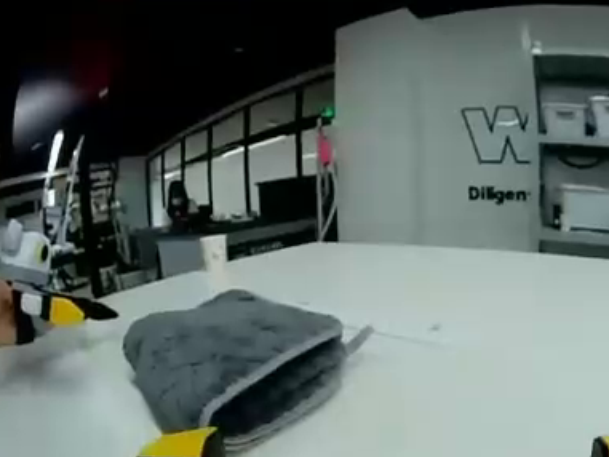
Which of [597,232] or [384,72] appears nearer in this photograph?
[597,232]

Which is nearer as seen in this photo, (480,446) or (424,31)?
(480,446)

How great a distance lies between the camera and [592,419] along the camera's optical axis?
5.33 inches

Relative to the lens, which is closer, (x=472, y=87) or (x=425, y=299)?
(x=425, y=299)

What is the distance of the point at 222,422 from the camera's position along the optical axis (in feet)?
0.630

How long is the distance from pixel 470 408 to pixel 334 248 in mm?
873

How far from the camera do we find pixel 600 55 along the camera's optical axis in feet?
3.907

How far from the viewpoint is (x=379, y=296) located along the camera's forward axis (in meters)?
0.493

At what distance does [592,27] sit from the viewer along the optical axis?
5.045ft

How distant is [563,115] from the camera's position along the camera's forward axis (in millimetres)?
1506

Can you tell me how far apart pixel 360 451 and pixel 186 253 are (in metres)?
2.631

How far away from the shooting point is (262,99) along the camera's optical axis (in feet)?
14.814

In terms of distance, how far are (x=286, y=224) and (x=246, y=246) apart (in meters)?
0.401

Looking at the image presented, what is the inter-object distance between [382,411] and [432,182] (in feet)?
8.421

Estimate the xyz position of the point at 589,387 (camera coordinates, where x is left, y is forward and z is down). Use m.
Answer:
(-0.216, 0.170, 0.119)

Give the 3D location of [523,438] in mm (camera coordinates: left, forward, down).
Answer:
(-128, 144, 128)

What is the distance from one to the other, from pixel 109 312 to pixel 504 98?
2687 mm

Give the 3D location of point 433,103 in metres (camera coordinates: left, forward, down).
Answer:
(-0.977, 2.483, -1.059)

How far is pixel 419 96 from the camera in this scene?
8.177 ft

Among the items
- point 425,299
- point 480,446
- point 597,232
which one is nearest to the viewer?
point 480,446

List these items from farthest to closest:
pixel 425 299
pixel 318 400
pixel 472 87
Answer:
1. pixel 472 87
2. pixel 425 299
3. pixel 318 400

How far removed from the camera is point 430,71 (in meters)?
2.471

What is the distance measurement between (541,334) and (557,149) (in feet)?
7.047
